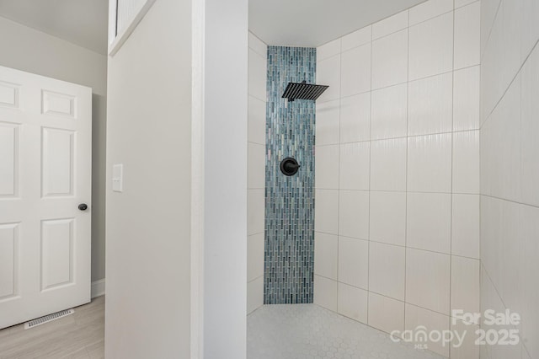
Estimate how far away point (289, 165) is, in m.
1.979
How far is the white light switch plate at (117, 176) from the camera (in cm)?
115.6
